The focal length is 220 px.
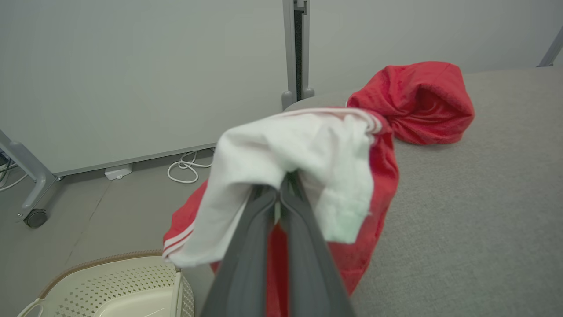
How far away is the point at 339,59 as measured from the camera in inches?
27.73

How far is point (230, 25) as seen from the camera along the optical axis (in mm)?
586

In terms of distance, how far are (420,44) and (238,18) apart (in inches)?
23.70

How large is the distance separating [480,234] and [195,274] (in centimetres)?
57.8

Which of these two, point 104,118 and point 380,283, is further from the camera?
point 104,118

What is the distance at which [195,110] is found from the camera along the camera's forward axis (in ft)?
2.390

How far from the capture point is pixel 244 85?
0.704m

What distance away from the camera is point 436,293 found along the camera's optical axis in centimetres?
17.5

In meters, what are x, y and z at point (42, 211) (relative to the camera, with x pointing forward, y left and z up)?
(0.699, 0.822, -0.190)

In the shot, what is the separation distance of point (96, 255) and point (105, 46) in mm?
590

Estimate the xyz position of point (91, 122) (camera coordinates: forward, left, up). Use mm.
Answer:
(683, 619, 112)

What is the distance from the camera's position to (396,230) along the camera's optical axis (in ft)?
0.713

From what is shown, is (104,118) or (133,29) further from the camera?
(104,118)

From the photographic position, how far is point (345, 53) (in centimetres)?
69.3

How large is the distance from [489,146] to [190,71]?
0.708m

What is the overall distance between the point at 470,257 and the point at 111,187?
1.025 metres

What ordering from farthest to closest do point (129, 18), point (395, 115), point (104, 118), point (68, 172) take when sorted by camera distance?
point (68, 172)
point (104, 118)
point (129, 18)
point (395, 115)

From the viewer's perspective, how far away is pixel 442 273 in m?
0.184

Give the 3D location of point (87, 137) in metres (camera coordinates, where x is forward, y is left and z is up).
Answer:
(0.714, 0.659, 0.066)

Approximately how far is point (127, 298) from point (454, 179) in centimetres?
68.8

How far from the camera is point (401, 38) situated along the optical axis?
68.3 cm

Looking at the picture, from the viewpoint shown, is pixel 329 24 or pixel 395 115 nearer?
pixel 395 115

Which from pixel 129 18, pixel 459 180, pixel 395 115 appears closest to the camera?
pixel 459 180
